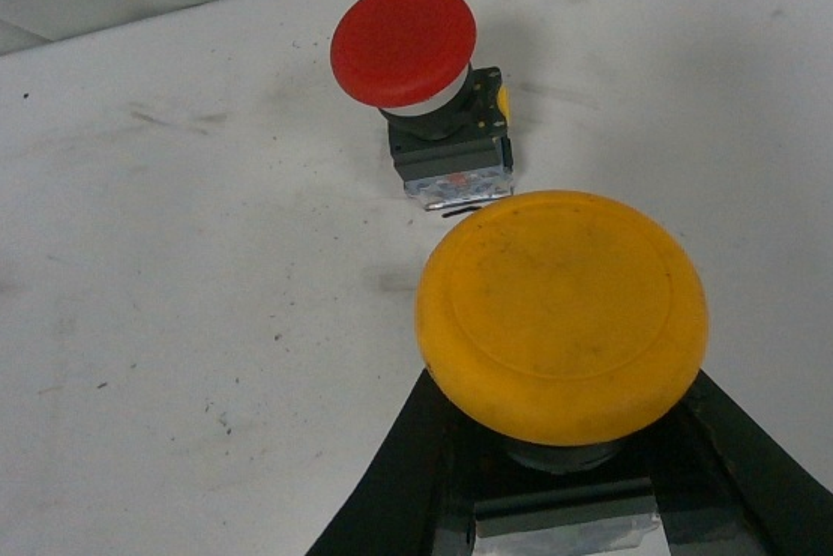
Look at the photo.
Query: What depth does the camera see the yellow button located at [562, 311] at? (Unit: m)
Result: Somewhere near 0.071 meters.
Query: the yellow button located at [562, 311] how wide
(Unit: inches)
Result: It's about 1.4 inches across.
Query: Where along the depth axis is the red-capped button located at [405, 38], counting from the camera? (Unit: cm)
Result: It's roughly 15.0 centimeters from the lens.
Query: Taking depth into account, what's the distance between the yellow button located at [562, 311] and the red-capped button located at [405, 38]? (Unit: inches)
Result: Approximately 3.9 inches.
